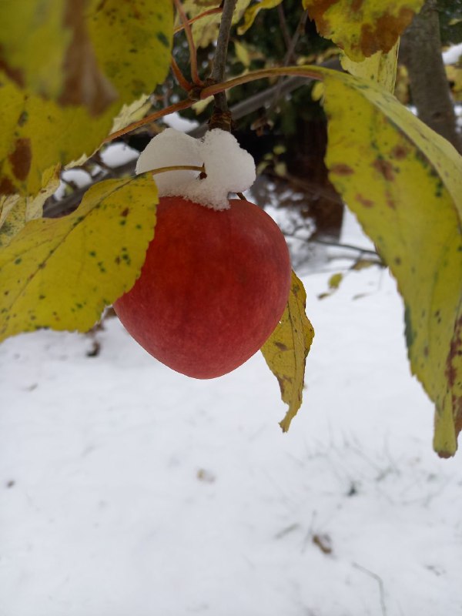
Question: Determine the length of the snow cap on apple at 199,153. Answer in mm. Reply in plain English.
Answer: Around 46 millimeters long.

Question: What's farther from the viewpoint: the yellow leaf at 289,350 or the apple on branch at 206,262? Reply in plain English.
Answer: The yellow leaf lies farther out.

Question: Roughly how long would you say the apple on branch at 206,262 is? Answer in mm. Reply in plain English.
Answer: 90 millimeters end to end.

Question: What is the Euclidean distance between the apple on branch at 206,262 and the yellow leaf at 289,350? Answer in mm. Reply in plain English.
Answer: 76 millimeters or so.

